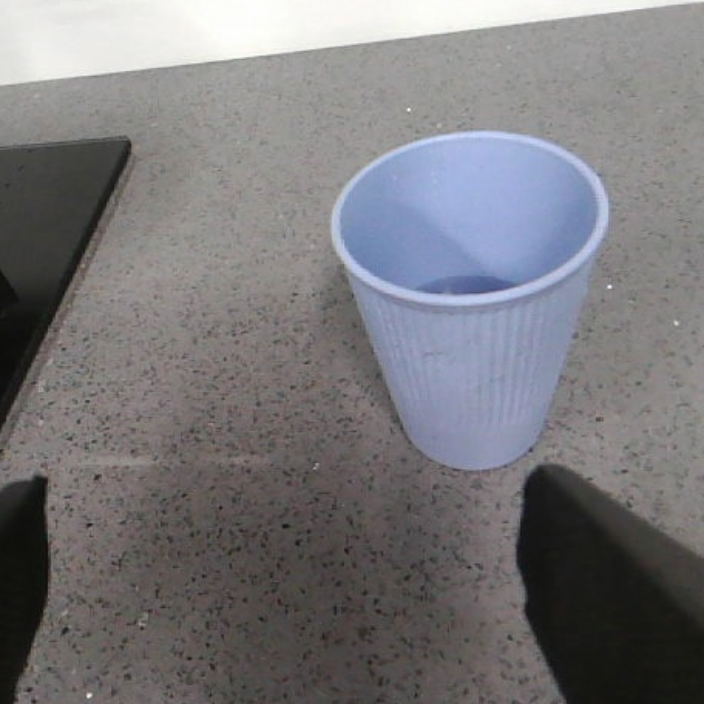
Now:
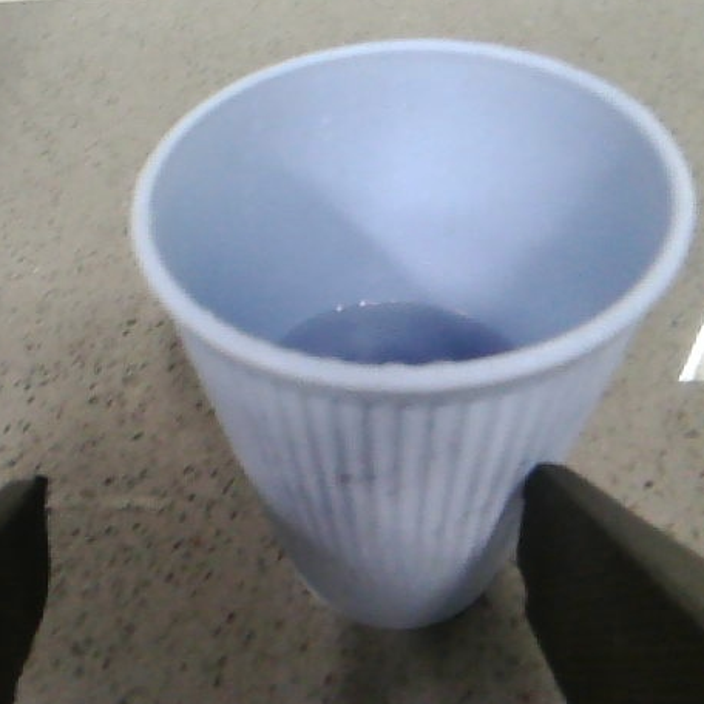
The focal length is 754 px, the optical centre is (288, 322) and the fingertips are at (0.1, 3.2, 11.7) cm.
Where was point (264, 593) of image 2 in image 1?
[394, 445]
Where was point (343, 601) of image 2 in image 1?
[436, 446]
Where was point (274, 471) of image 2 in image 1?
[391, 353]
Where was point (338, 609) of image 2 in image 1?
[439, 450]
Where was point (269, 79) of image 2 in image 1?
[399, 154]
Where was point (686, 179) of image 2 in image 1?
[605, 197]
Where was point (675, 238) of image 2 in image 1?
[600, 226]
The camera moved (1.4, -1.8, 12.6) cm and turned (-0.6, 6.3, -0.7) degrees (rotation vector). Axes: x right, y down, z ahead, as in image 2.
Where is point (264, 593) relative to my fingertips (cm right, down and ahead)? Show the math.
In image 1: (394, 445)
Lens distortion: small
Without the rotation = (394, 445) rotated by (0.6, -6.3, 0.7) degrees = (309, 437)
Parallax in y = 437 - 593 = -156 px
Pixels from centre = 437 - 322 = 115 px
Depth = (focal length · move down - pixels from centre · move ahead) / parallax = (754 · (-1.8) - 115 · 12.6) / (-156) = (-1357.2 - 1449) / (-156) = -2806.2 / (-156) = 18.0 cm
Right of the camera = (x - centre x) · depth / focal length = (264 - 288) · 18.0 / 754 = -0.6 cm
Down from the camera = (y - centre y) · depth / focal length = (593 - 322) · 18.0 / 754 = 6.5 cm
Offset = (right, down, depth) - fingertips = (-0.6, 6.5, 18.0) - (0.1, 3.2, 11.7) = (-0.7, 3.3, 6.3) cm
If I closed now, would that point be between the fingertips? no
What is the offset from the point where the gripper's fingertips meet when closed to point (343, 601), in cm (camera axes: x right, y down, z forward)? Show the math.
In image 1: (436, 446)
Lens distortion: small
Without the rotation = (436, 446) rotated by (0.6, -6.3, 0.7) degrees = (350, 437)
Parallax in y = 437 - 601 = -164 px
Pixels from centre = 437 - 322 = 115 px
Depth = (focal length · move down - pixels from centre · move ahead) / parallax = (754 · (-1.8) - 115 · 12.6) / (-164) = (-1357.2 - 1449) / (-164) = -2806.2 / (-164) = 17.1 cm
Right of the camera = (x - centre x) · depth / focal length = (343 - 288) · 17.1 / 754 = 1.2 cm
Down from the camera = (y - centre y) · depth / focal length = (601 - 322) · 17.1 / 754 = 6.3 cm
Offset = (right, down, depth) - fingertips = (1.2, 6.3, 17.1) - (0.1, 3.2, 11.7) = (1.1, 3.1, 5.4) cm
If I closed now, would that point be between the fingertips? no
